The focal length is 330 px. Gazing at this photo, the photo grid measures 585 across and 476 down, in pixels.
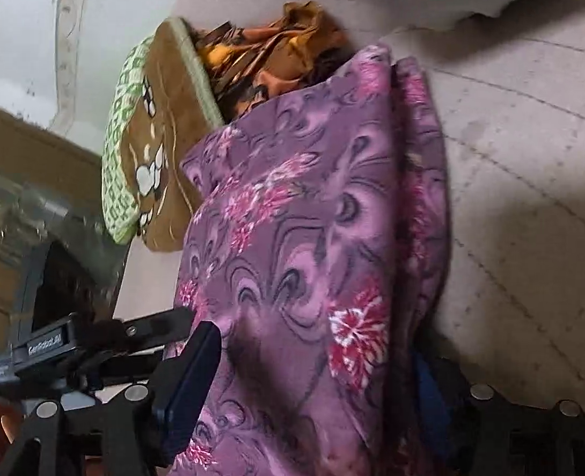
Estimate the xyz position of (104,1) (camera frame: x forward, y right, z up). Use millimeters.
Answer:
(558, -466, 580)

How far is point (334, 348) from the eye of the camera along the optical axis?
8.8cm

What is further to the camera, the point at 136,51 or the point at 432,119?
the point at 136,51

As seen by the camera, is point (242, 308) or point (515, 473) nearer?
point (515, 473)

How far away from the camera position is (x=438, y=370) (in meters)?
0.082

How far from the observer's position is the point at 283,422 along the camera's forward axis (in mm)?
96

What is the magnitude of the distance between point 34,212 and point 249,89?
4.078 feet

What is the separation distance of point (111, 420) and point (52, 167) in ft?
4.737

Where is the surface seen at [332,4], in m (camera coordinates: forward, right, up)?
(0.236, 0.033, 0.205)

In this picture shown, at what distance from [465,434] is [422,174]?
0.307ft

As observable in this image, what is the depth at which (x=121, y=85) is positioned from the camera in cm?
60.5

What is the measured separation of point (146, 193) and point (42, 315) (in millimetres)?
400

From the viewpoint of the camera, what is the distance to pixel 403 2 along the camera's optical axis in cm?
10.4

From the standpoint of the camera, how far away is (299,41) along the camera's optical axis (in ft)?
0.848

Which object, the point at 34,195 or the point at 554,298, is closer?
the point at 554,298

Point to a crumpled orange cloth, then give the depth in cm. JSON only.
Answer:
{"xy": [275, 48], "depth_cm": 27.4}

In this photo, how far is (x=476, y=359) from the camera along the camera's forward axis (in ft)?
0.282

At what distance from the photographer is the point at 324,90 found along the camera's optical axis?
0.529 feet
